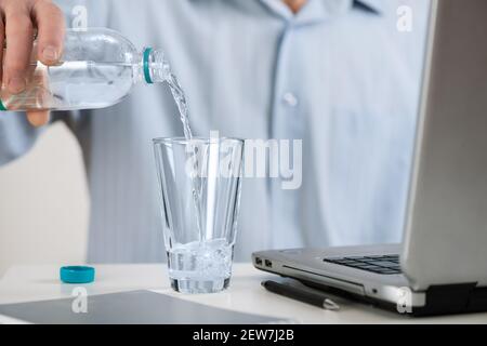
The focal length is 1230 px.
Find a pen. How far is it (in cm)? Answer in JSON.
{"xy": [301, 295], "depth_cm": 103.4}
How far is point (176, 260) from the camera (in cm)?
107.1
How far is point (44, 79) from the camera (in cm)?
127.4
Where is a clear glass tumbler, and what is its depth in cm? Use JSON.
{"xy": [199, 209], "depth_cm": 106.3}
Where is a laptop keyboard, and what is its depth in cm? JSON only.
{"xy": [370, 263], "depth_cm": 109.9}
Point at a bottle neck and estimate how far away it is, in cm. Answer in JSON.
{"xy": [154, 66], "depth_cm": 118.3}
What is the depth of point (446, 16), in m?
0.928
